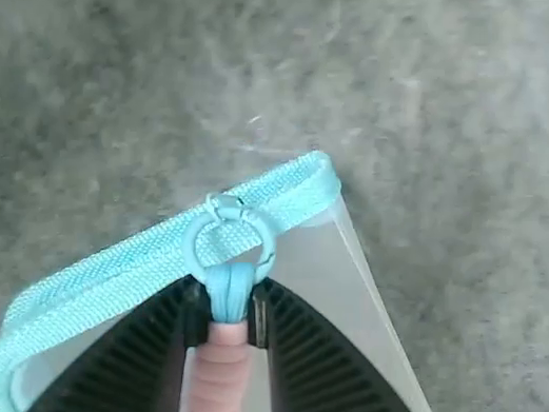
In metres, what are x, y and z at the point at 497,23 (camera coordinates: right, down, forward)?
(0.092, -0.075, 0.200)

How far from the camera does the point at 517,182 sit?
206mm

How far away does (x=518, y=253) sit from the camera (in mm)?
209

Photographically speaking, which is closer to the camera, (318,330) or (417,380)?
(318,330)

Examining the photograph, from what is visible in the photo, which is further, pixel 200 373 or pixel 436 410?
pixel 436 410

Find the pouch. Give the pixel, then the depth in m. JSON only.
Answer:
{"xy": [331, 265], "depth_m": 0.189}

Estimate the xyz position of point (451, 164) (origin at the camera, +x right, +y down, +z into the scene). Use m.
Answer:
(0.073, -0.017, 0.200)

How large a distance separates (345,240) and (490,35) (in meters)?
0.104

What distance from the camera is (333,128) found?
0.623ft

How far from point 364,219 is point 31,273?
13.0cm

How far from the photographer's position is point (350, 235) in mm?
194

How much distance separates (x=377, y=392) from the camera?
8.9 cm

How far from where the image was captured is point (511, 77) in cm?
20.3

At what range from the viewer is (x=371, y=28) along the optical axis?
0.190 meters

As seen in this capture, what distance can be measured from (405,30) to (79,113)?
130 mm

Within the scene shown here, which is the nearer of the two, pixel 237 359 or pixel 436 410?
pixel 237 359

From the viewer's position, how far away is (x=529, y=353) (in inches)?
8.38

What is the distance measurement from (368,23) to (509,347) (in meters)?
0.151
